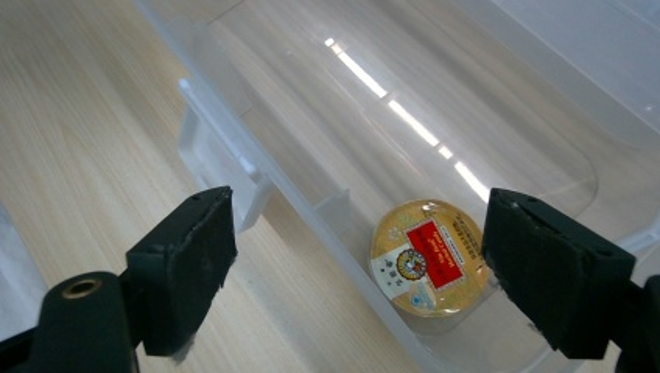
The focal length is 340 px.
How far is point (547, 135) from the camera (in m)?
0.246
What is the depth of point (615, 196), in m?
0.231
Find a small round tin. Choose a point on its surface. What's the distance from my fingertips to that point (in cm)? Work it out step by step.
Where the fingertips would meet: pixel (356, 205), depth ≈ 11.2 cm
Small round tin: pixel (428, 257), depth ≈ 19.8 cm
Ahead = object depth - fingertip depth = 19.8 - 11.2 = 8.6 cm
Right of the fingertips ≈ 5.0 cm
Down from the fingertips ≈ 3.5 cm
Distance = √(ahead² + right² + down²) = √(8.6² + 5.0² + 3.5²) = 10.5 cm
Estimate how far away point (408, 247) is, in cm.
20.1
